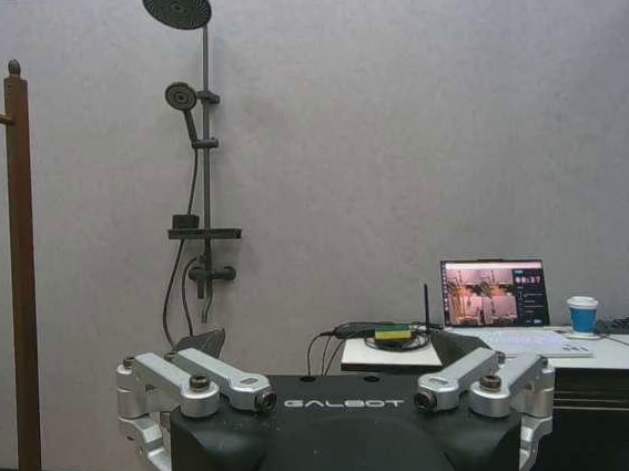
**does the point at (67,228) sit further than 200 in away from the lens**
Nope.

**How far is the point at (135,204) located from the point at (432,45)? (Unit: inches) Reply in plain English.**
Between the point at (135,204) and the point at (432,45), the distance is 53.2 in.

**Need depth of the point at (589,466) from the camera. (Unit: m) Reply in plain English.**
From the viewpoint of this photo, the point at (589,466) is 1.404 m away.

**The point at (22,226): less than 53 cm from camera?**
Nope.

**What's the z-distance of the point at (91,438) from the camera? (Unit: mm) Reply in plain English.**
In this image, the depth of the point at (91,438) is roughly 1854 mm.

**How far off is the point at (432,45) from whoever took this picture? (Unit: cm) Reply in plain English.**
The range from the camera to the point at (432,45) is 165.9 cm.

